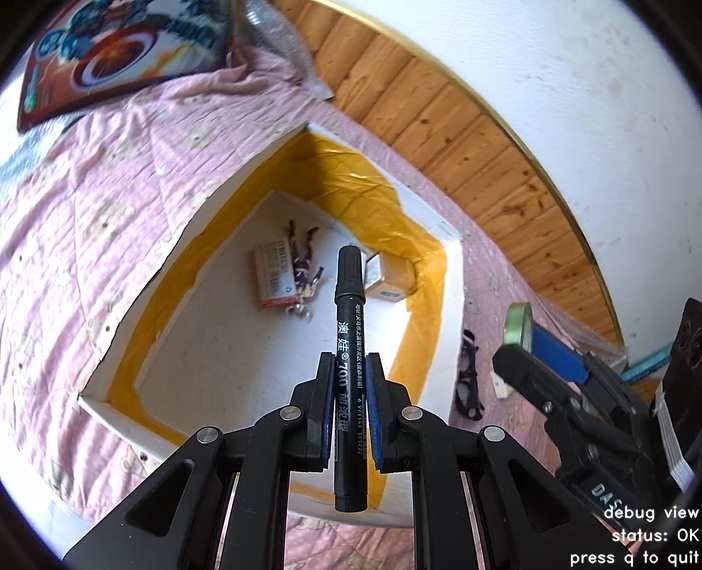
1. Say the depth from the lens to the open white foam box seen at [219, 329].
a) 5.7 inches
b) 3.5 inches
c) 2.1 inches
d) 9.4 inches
d
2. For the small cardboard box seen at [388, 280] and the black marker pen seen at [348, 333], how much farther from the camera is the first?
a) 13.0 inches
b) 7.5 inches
b
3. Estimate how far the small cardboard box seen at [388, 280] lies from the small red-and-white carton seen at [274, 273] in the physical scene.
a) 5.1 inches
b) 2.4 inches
a
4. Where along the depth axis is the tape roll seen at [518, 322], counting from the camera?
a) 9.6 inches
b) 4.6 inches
b
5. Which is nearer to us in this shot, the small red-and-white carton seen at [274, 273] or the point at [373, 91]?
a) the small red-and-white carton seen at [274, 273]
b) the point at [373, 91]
a
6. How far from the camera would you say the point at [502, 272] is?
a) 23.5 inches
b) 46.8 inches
a
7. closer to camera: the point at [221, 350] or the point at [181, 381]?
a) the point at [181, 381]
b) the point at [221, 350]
a
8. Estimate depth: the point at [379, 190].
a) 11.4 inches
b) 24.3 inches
a
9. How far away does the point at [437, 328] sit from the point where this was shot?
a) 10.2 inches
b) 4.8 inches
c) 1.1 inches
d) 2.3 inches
a
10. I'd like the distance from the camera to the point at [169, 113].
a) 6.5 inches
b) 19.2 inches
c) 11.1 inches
c
